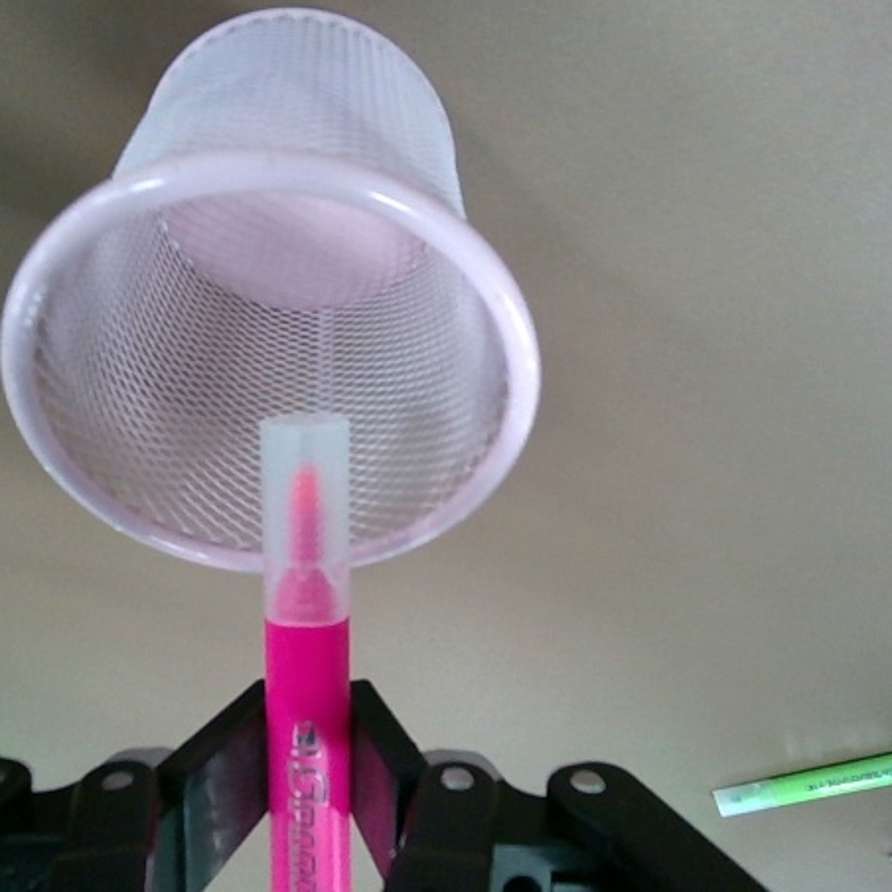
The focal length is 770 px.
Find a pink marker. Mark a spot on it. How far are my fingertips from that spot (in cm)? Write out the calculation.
Where the fingertips would meet: at (311, 716), depth ≈ 16.4 cm
Pink marker: at (302, 446), depth ≈ 12.8 cm
Ahead = object depth − fingertip depth = 12.8 − 16.4 = -3.6 cm
Right of the fingertips ≈ 0.1 cm
Down from the fingertips ≈ -5.9 cm
Total distance = √(ahead² + right² + down²) = √((-3.6)² + 0.1² + (-5.9)²) = 6.9 cm
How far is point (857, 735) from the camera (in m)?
0.432
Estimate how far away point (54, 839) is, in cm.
10.2
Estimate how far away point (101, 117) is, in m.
0.191
